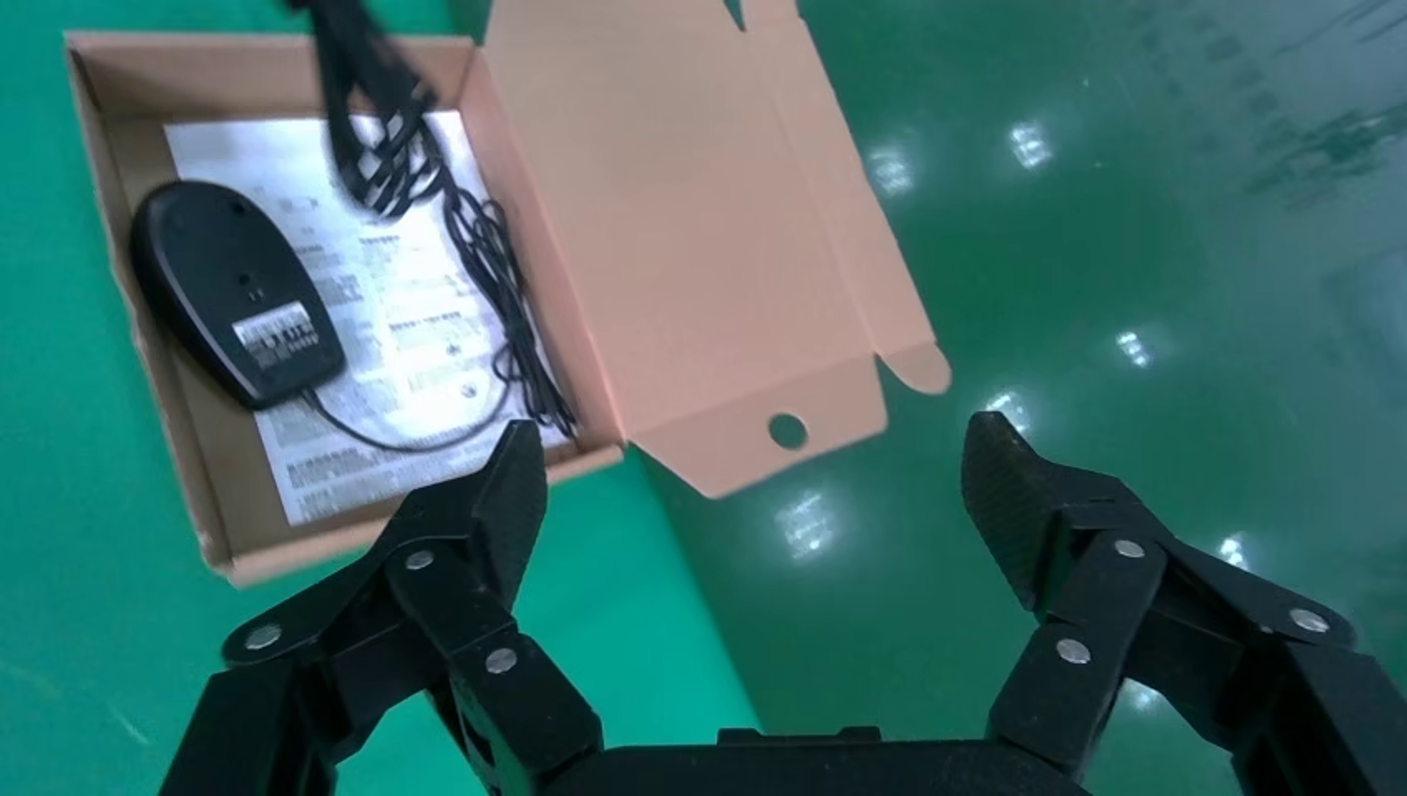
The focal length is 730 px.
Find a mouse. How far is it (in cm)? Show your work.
Location: (231, 305)
Edge pixels: (181, 344), (291, 248)
Apparent size = √((291 - 181)² + (344 - 248)²) = 146 px
Actual size ≈ 6.4 cm
Distance = focal length × actual size / apparent size = 730 × 6.4 / 146 = 32.0 cm
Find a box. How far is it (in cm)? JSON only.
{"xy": [100, 168], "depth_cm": 31.5}
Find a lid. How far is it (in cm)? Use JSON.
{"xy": [754, 450], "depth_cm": 40.3}
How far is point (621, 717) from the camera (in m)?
0.38
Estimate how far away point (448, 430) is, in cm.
37.7
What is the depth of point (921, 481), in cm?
52.0
